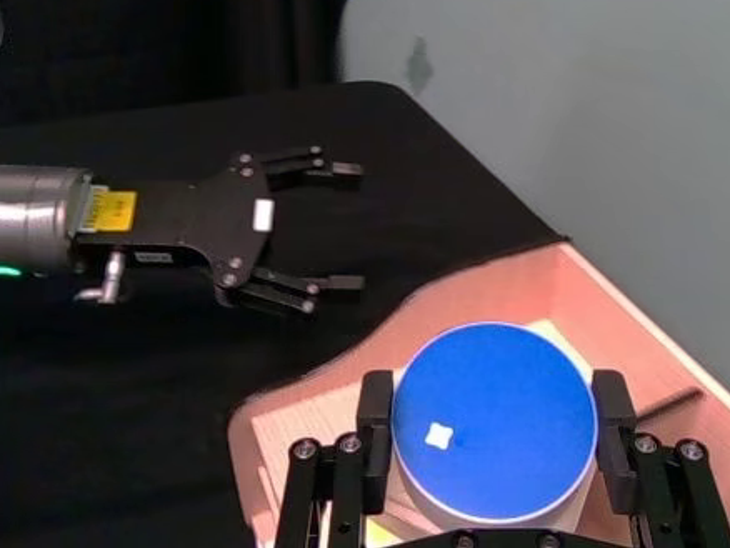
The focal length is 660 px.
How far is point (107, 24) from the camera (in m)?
0.820
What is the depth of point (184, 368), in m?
0.438
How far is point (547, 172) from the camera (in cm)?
61.3
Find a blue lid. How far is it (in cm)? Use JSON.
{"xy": [494, 413], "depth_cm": 15.2}
